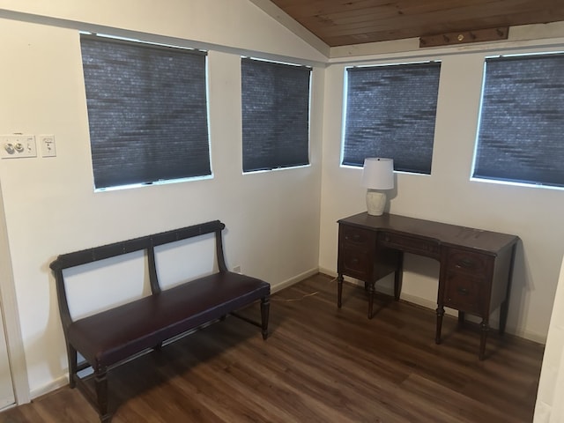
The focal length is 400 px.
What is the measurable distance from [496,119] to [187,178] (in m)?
2.23

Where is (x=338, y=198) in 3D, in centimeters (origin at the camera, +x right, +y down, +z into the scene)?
(54, -12, 385)

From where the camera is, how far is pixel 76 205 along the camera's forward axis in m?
2.29

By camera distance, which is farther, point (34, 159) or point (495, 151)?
point (495, 151)

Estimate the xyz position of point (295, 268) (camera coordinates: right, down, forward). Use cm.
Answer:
(13, 54, 388)

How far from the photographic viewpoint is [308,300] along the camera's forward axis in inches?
139

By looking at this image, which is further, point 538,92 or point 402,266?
point 402,266

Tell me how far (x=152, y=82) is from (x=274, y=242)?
66.3 inches

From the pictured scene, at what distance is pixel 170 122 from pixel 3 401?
73.0 inches

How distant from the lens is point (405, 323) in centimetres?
314

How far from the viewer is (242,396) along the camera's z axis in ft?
7.61

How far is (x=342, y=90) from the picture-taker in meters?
3.65

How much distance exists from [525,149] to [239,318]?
241 cm

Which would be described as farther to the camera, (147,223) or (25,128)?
(147,223)

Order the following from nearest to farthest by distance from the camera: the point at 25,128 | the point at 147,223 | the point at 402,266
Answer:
the point at 25,128 < the point at 147,223 < the point at 402,266

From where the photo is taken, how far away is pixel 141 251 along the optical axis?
8.64 ft

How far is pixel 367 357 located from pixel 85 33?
2.59 metres

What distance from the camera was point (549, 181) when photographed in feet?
8.95

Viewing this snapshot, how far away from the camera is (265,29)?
3.03 meters

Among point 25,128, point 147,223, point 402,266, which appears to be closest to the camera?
point 25,128

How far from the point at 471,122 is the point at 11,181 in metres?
2.95

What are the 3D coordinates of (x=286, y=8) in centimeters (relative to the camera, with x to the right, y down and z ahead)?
(4, -152, 303)

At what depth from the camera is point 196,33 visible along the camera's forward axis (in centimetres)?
258
